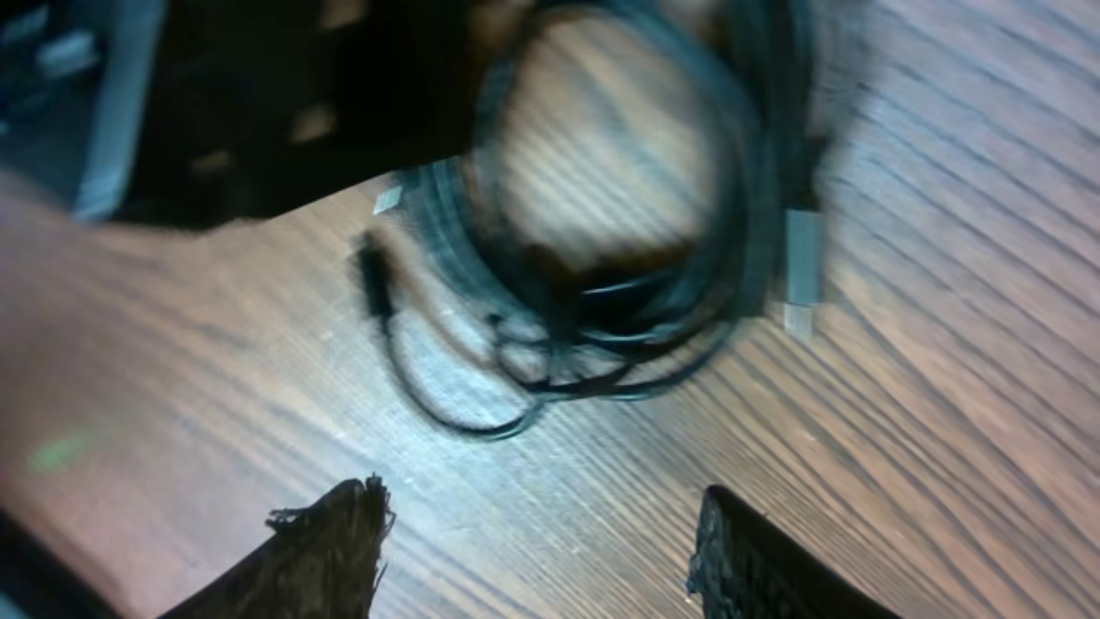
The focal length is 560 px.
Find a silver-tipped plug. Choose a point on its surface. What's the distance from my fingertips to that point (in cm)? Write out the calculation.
Where the fingertips would meet: at (543, 512), depth ≈ 9.5 cm
Silver-tipped plug: at (800, 267), depth ≈ 15.4 cm
Ahead = object depth − fingertip depth = 15.4 − 9.5 = 5.9 cm
Right of the fingertips ≈ 7.1 cm
Down from the fingertips ≈ -4.6 cm
Total distance = √(ahead² + right² + down²) = √(5.9² + 7.1² + (-4.6)²) = 10.3 cm
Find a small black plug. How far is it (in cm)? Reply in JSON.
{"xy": [370, 275], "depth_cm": 19.4}
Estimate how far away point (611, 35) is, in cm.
15.0
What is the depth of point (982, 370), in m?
0.149
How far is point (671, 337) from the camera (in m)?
0.170
